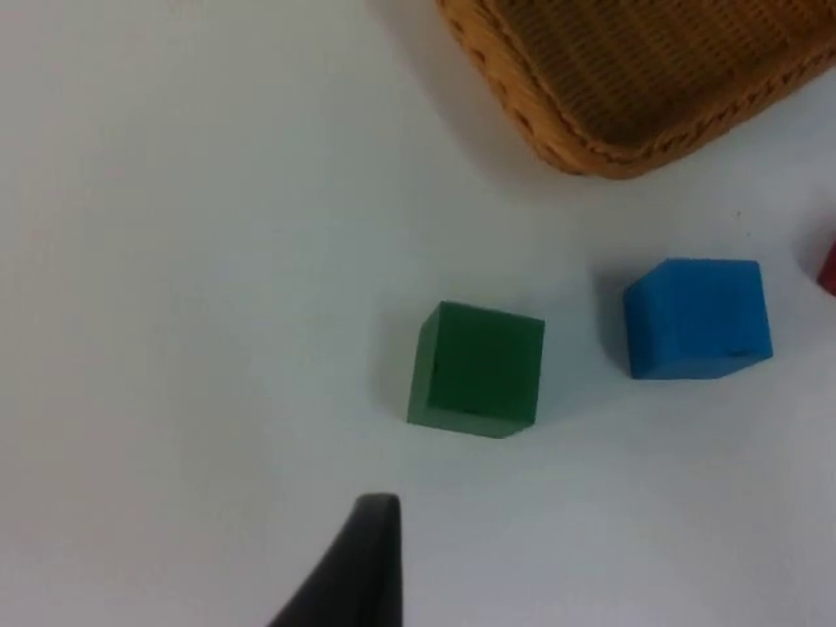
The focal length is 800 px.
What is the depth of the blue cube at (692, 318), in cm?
38.3
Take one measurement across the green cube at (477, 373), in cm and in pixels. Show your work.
True size ≈ 6.0 cm
Endpoints: (468, 432), (488, 310)
Size in the image = √((488 - 468)² + (432 - 310)²) = 124 px
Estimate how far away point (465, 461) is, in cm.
38.9
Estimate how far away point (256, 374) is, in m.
0.381
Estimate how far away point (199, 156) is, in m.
0.407
